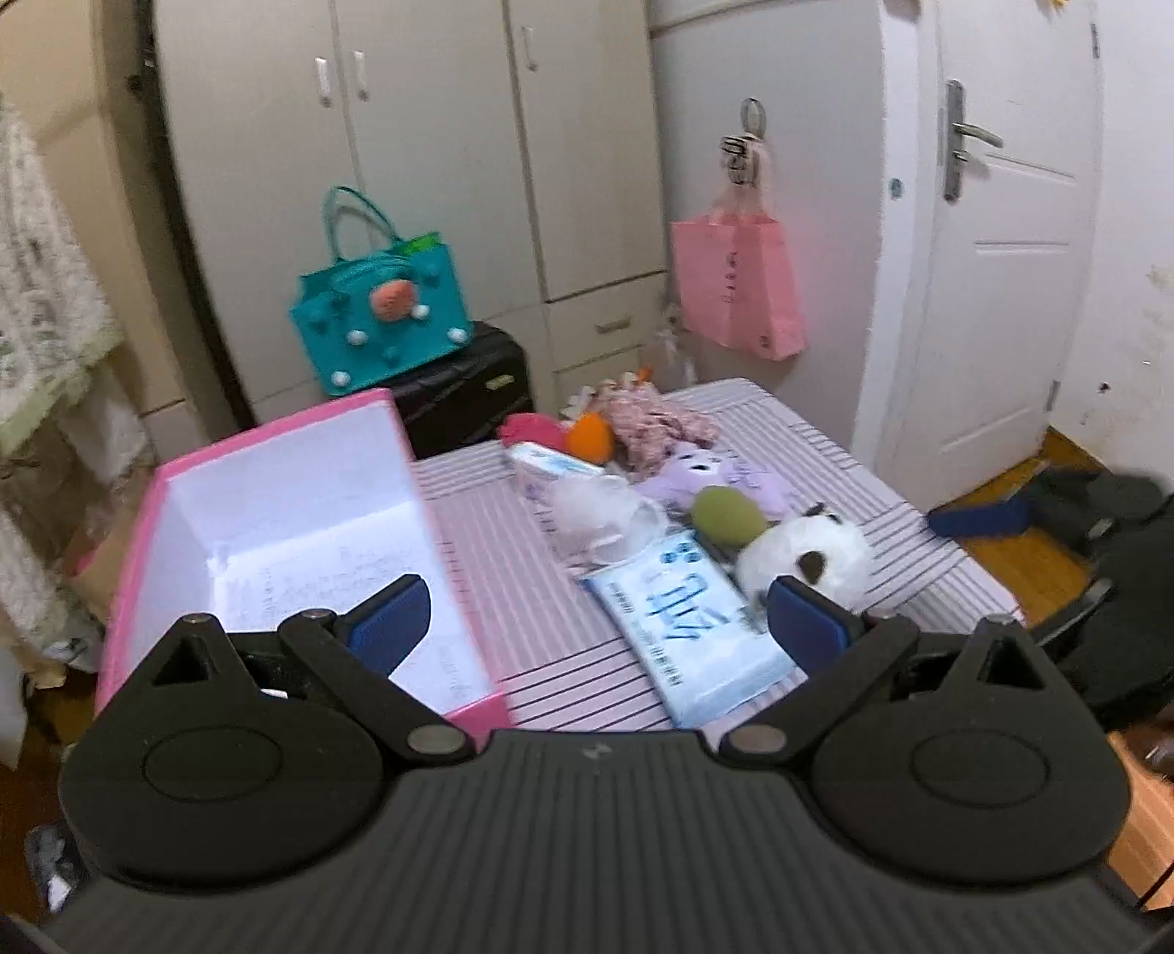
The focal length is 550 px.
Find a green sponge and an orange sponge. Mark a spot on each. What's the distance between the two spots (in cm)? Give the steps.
Green sponge: pixel (727, 514), depth ≈ 34.6 cm
Orange sponge: pixel (588, 439), depth ≈ 44.2 cm
Gap across the image ≈ 10.4 cm
Depth gap = 44.2 - 34.6 = 9.6 cm
Distance = √(gap across the image² + depth gap²) = √(10.4² + 9.6²) = 14.2 cm
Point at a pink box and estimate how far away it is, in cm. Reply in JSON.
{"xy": [303, 511], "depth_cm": 39.5}
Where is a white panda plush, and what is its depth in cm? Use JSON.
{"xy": [817, 548], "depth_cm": 27.3}
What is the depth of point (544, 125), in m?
0.98
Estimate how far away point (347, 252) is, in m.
0.92
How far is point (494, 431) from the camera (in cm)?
103.1
